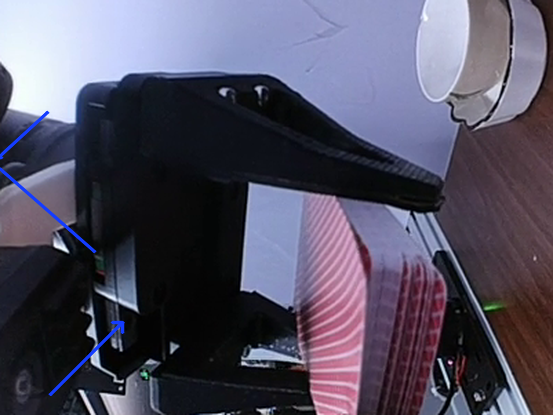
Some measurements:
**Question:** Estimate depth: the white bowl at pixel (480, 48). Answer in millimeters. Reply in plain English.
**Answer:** Its depth is about 320 mm.

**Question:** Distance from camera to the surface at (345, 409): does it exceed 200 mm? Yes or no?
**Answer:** No

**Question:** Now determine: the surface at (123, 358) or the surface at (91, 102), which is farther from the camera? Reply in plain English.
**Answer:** Looks like the surface at (123, 358).

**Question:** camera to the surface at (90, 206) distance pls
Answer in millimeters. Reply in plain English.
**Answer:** 135 mm or so.

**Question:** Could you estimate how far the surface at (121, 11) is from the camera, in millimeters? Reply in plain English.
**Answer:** The camera is 482 mm from the surface at (121, 11).

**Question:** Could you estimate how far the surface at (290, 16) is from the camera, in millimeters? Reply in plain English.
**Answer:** It's roughly 491 mm from the lens.

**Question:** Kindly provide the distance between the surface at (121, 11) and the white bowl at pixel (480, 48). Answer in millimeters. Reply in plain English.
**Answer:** 385 mm

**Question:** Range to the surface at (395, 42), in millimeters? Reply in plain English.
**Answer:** About 503 mm.

